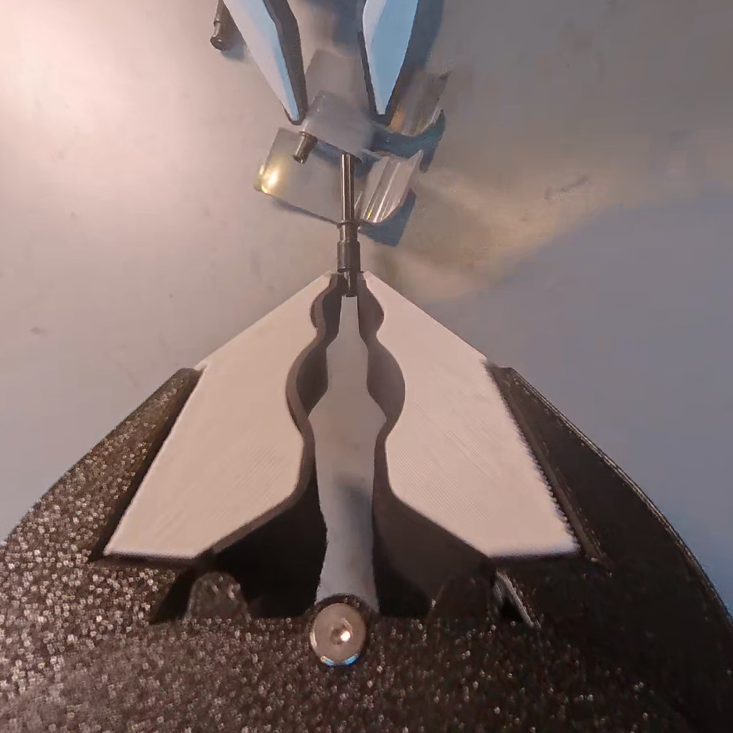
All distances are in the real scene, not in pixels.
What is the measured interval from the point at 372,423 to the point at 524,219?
0.082 metres

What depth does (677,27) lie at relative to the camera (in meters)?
0.150

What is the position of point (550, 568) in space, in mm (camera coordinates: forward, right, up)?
(66, 24, -26)

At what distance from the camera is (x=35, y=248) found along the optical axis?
0.177 metres

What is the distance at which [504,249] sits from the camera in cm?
15.4

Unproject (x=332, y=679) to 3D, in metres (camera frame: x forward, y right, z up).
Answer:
(0.052, -0.004, -0.031)

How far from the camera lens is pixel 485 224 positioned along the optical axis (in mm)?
155

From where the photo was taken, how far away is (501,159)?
0.155 meters

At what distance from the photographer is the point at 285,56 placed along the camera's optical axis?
0.438ft

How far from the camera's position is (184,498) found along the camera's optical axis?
0.072 metres

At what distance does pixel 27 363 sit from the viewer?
17.4cm

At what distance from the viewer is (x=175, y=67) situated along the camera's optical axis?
17.4 centimetres

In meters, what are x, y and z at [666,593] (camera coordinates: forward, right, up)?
(0.064, 0.037, -0.028)
